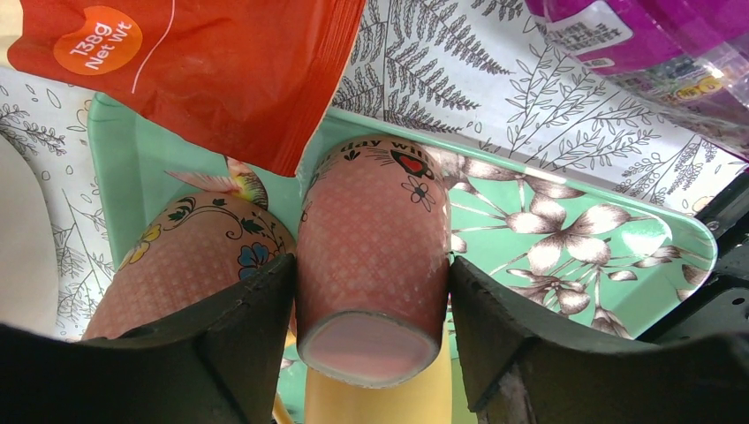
Was the camera aimed too far left to have the green tray @ column 635, row 251 centred?

yes

The green tray @ column 635, row 251 should sit in the middle of the final image. Trimming is not allowed, only adding canvas: which side, right or left?

right

